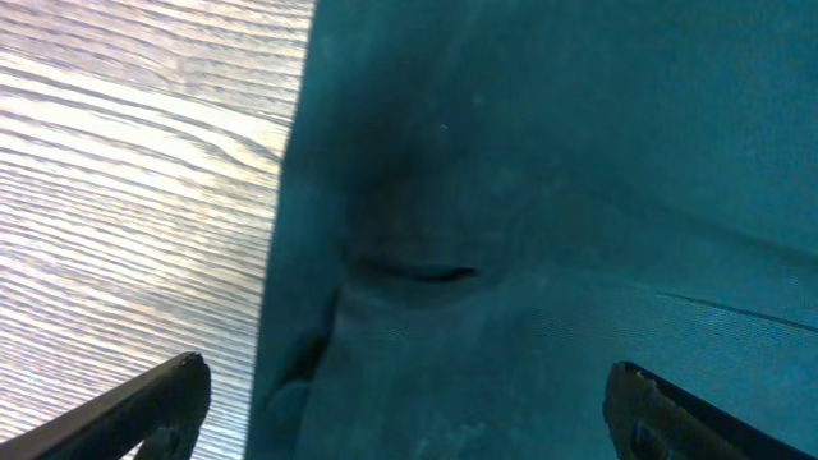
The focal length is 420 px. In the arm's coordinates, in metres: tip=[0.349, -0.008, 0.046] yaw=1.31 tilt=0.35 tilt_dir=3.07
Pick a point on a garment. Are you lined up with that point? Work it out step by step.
Garment: at (546, 222)
Spot straight below the gripper: (418, 306)
Error right in the picture ≈ 0.043 m
Error up in the picture ≈ 0.032 m
Picture right, in the arm's axes = (cos(yaw), sin(yaw)) = (cos(1.31), sin(1.31)) = (0.258, 0.966)
Picture up, in the arm's axes = (-sin(yaw), cos(yaw)) = (-0.966, 0.258)
Move = error right × picture right + error up × picture up = 0.043 × (0.258, 0.966) + 0.032 × (-0.966, 0.258) = (-0.020, 0.050) m
Goal = tip + move = (0.349, -0.008) + (-0.020, 0.050) = (0.329, 0.042) m
Length of the move = √((-0.020)² + 0.050²) = 0.054 m
Lined up (within 0.02 m)? 0.054 ≥ 0.02, so no
